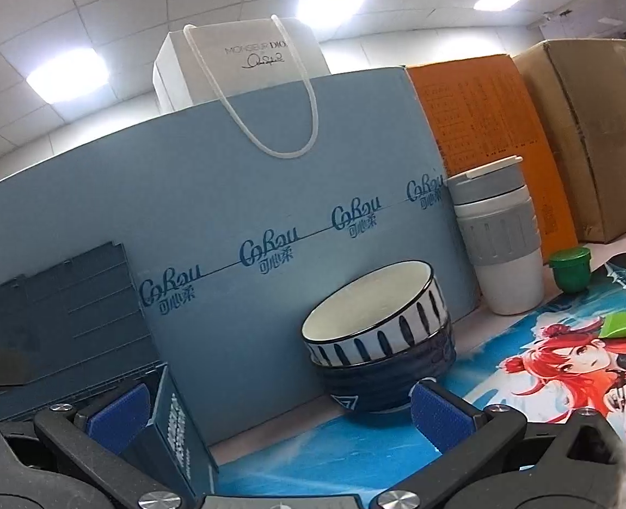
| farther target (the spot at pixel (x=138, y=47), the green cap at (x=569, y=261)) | The spot at pixel (x=138, y=47) |
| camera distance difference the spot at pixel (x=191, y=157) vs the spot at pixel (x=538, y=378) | 71 mm |
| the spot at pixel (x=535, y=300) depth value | 353 mm |
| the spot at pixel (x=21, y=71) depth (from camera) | 2135 mm |
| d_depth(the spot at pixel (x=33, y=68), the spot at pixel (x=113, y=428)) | 2113 mm |
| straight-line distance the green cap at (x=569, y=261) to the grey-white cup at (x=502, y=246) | 71 mm |
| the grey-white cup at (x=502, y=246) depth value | 347 mm |
